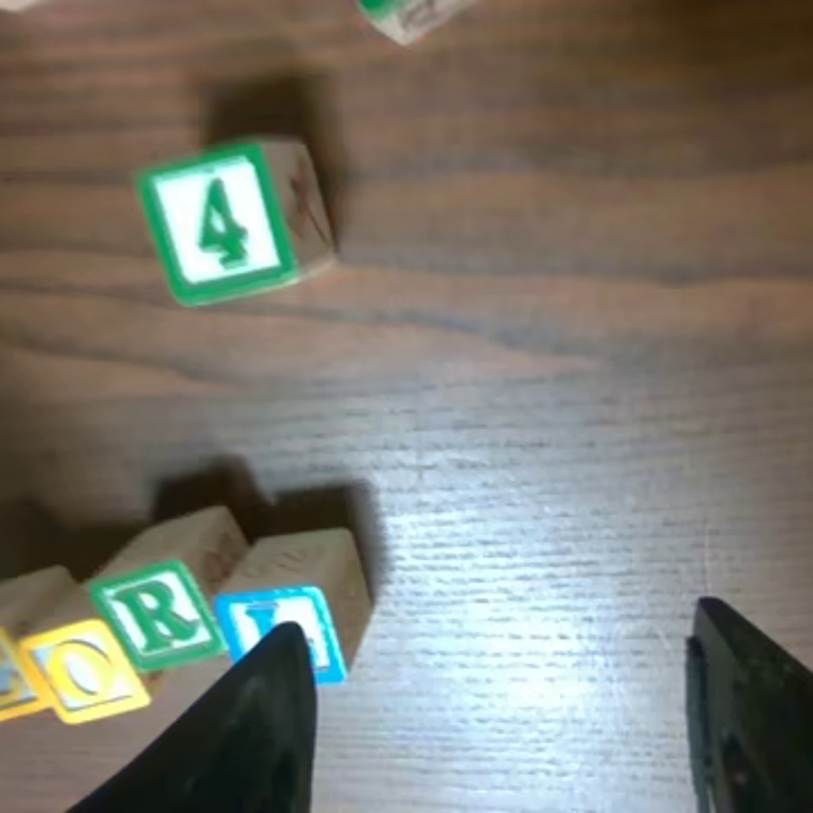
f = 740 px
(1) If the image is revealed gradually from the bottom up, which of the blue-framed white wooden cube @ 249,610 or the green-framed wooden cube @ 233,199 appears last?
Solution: The green-framed wooden cube.
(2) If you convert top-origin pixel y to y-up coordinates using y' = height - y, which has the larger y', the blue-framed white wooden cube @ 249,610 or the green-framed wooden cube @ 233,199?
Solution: The green-framed wooden cube.
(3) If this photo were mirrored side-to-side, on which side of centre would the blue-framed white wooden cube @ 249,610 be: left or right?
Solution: Right.
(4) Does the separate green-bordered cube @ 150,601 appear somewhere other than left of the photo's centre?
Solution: No.
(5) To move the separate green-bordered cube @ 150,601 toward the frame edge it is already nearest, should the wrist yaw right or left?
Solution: Right.
